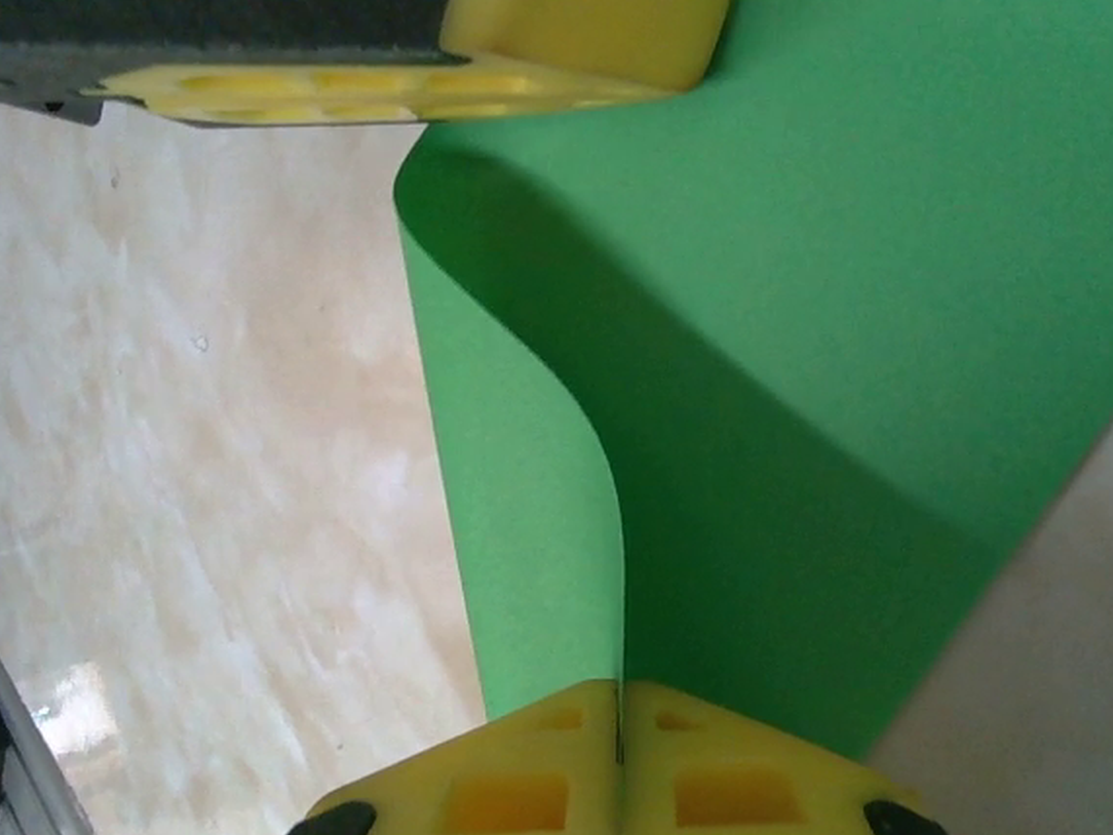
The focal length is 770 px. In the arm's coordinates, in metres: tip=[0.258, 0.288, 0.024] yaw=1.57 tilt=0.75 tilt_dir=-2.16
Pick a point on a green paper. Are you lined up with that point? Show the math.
Green paper: at (846, 295)
Spot straight below the gripper: (668, 690)
Gap right in the image ≈ 0.024 m
Gap up in the image ≈ 0.050 m
Image right, in the arm's axes = (cos(yaw), sin(yaw)) = (cos(1.57), sin(1.57)) = (0.001, 1.000)
Image up, in the arm's axes = (-sin(yaw), cos(yaw)) = (-1.000, 0.001)
Move = gap right × image right + gap up × image up = 0.024 × (0.001, 1.000) + 0.050 × (-1.000, 0.001) = (-0.050, 0.024) m
New position = tip + move = (0.258, 0.288) + (-0.050, 0.024) = (0.208, 0.312) m
Length of the move = √((-0.050)² + 0.024²) = 0.055 m
Lined up (within 0.02 m)? 0.055 ≥ 0.02, so no
